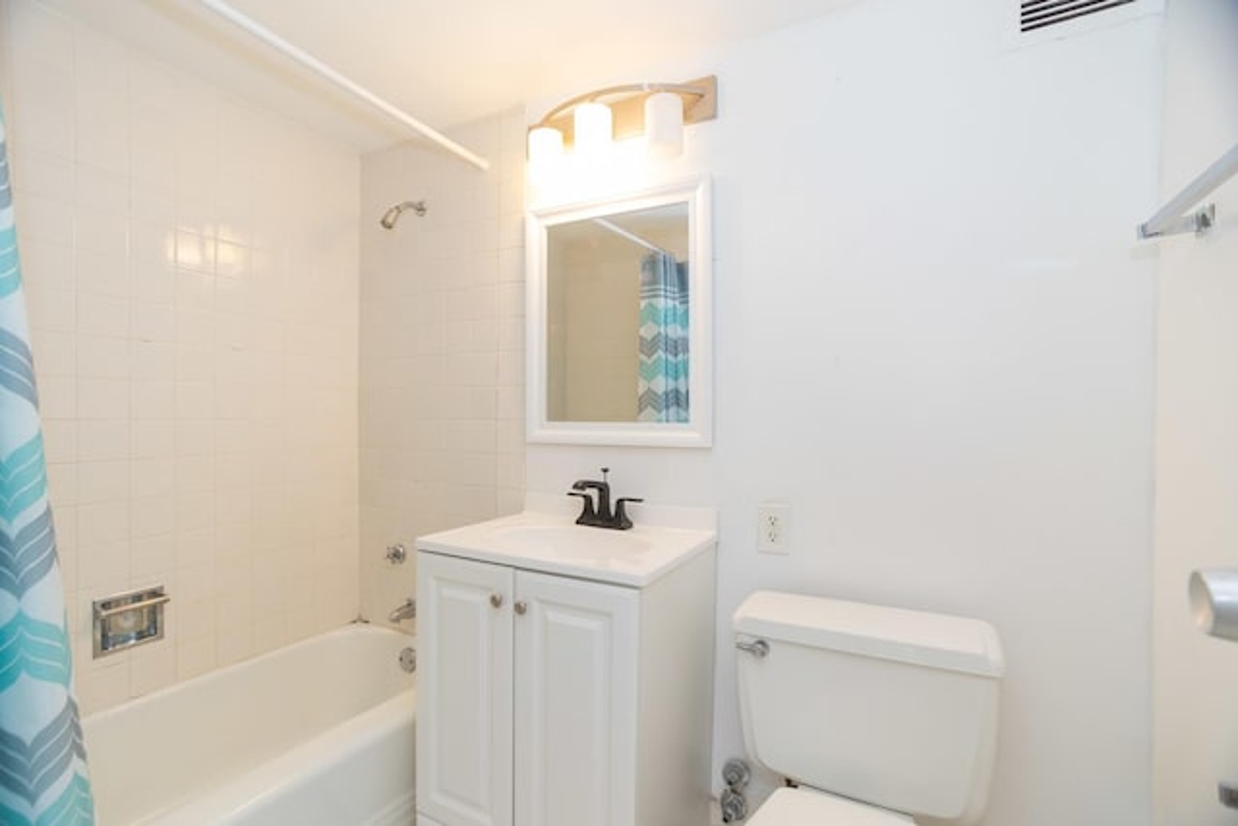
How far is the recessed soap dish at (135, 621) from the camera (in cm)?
155.3
